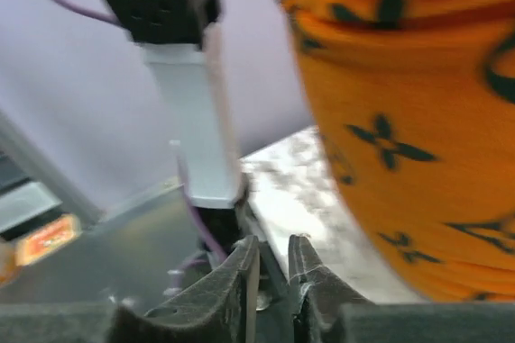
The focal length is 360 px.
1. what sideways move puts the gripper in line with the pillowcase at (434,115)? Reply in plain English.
Just about 3.2 inches right.
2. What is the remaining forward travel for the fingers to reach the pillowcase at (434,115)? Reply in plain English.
2.5 inches.
